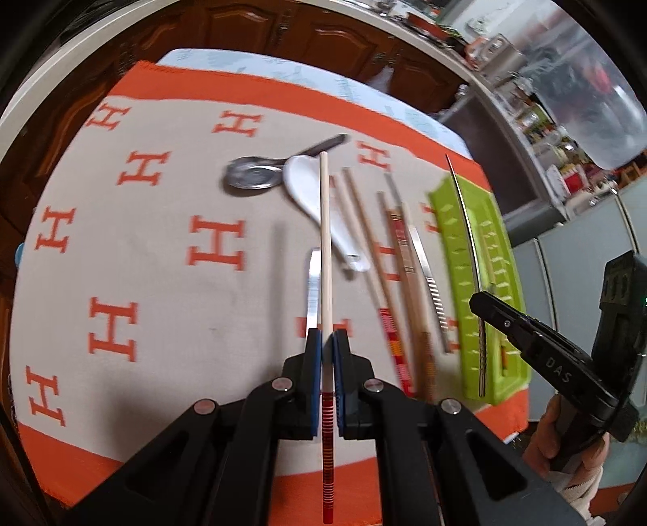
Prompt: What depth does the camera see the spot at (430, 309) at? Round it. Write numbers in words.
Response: Twenty-five centimetres.

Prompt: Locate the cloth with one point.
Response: (161, 283)

